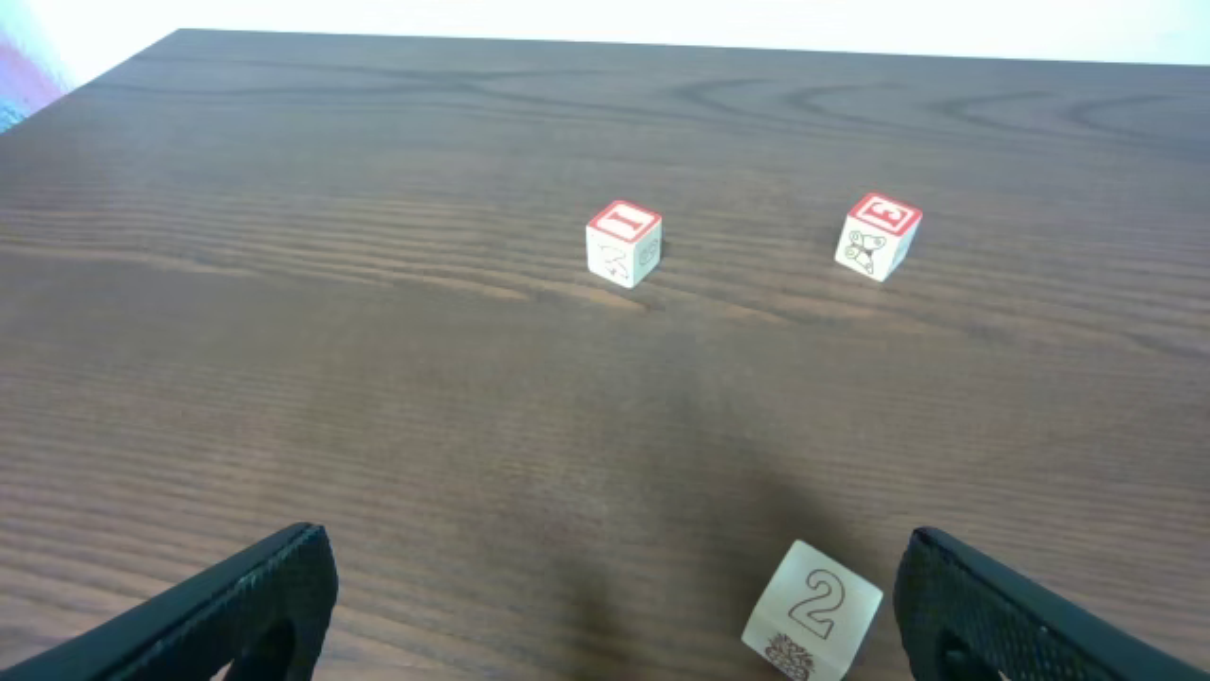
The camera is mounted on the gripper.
> How far should the jaws open to grab the block at pixel <624, 233>? Answer in a sentence.
The span of the block at pixel <624, 233> from edge to edge is 3.9 centimetres.
> depth of the block at pixel <624, 233>
Answer in a sentence.
The depth of the block at pixel <624, 233> is 31.4 centimetres.
